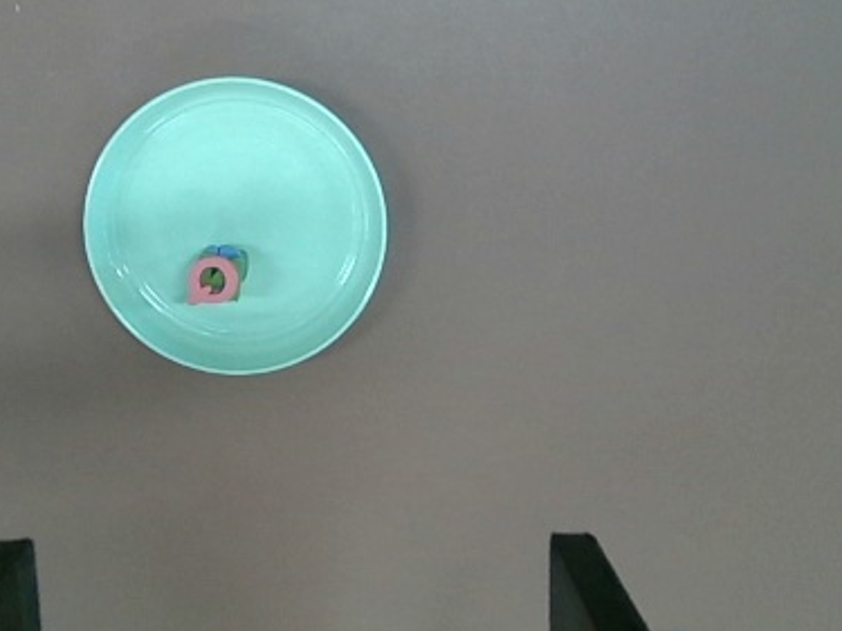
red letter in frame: 1.
